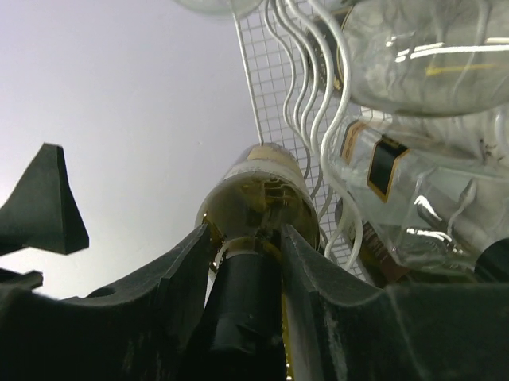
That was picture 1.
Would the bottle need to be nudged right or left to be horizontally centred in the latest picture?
Left
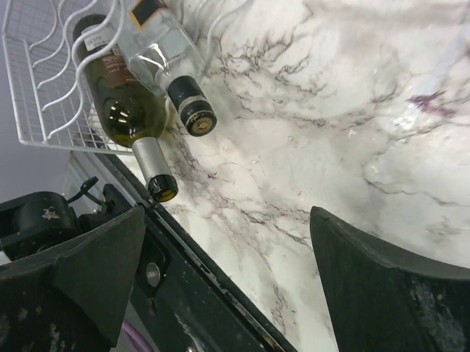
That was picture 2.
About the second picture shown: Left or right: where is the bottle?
Left
